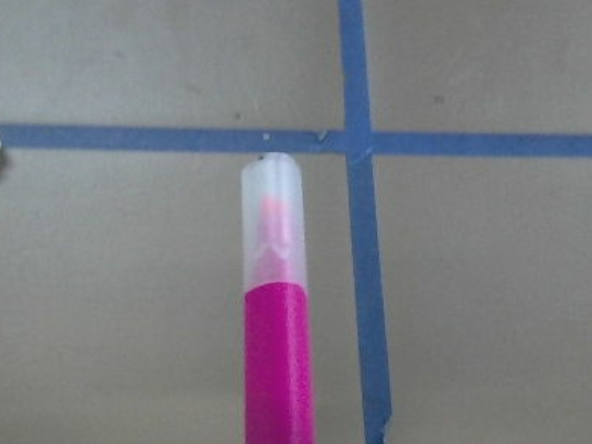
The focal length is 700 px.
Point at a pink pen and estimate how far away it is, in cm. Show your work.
Pixel: (279, 421)
Opposite edges: (245, 407), (312, 405)
Span in the image = sqrt((312 - 245)^2 + (407 - 405)^2) = 67 px
Real span ≈ 1.5 cm
Distance = focal length * real span / span in the image = 700 * 1.5 / 67 = 15.7 cm
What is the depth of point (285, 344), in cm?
15.9
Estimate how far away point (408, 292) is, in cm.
25.0
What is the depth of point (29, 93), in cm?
27.1
